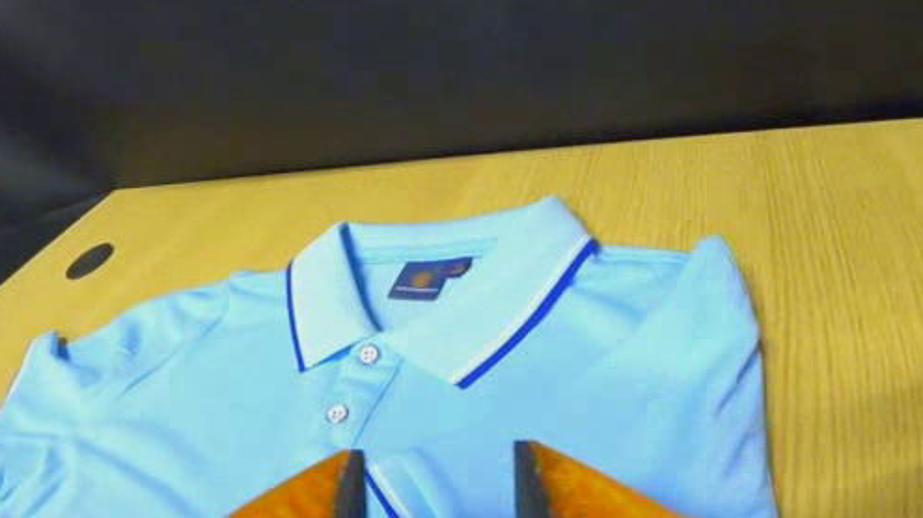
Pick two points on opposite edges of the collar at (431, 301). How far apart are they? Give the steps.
Actual size ≈ 14.6 cm
Endpoints: (289, 319), (567, 284)
Size in pixels = sqrt((567 - 289)^2 + (319 - 284)^2) = 280 px
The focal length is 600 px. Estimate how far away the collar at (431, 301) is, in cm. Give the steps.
Depth = focal length * actual size / size in pixels = 600 * 14.6 / 280 = 31.3 cm
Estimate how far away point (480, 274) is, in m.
0.298
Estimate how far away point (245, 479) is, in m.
0.219
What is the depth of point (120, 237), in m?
0.477
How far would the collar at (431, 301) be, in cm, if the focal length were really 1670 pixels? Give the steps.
Depth = focal length * actual size / size in pixels = 1670 * 14.6 / 280 = 87.1 cm
